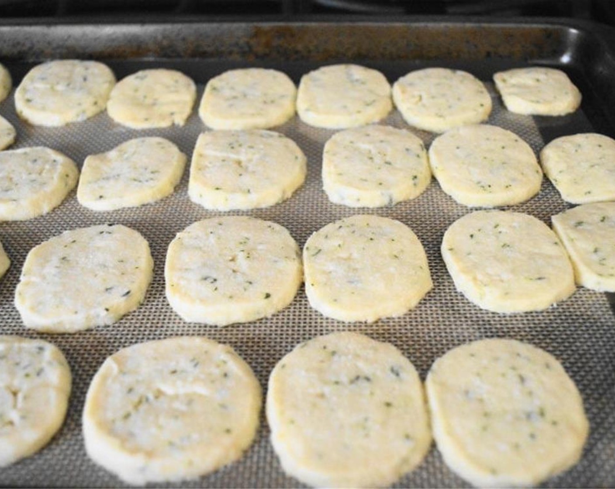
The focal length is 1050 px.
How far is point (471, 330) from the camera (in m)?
0.304
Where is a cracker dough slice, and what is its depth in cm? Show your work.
Location: (170, 410)
Edges: (83, 431), (260, 388)
Size in pixels = √((260 − 83)² + (431 − 388)²) = 182 px
Actual size ≈ 4.8 cm
Depth = focal length × actual size / size in pixels = 1050 × 4.8 / 182 = 27.7 cm
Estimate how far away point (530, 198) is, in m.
0.351
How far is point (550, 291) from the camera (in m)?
0.307
